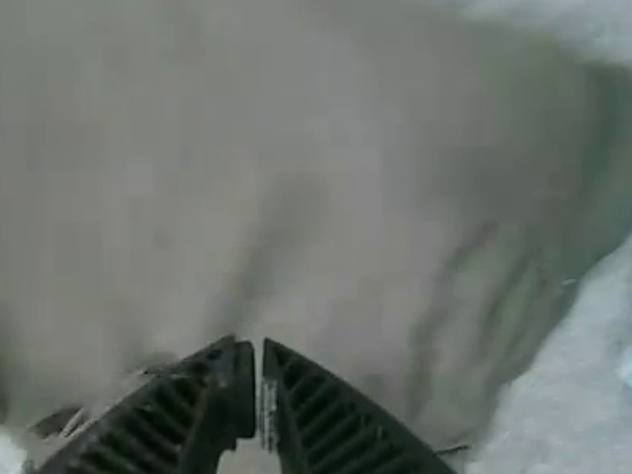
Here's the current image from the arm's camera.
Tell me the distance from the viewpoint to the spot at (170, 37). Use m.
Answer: Approx. 0.176 m
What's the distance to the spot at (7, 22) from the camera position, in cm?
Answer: Approx. 17.5 cm
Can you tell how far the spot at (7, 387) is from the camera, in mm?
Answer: Approx. 219 mm
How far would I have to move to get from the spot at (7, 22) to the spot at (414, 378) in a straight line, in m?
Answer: Approx. 0.145 m
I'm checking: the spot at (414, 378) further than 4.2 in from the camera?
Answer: Yes
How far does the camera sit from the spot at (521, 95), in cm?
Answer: Approx. 17.9 cm
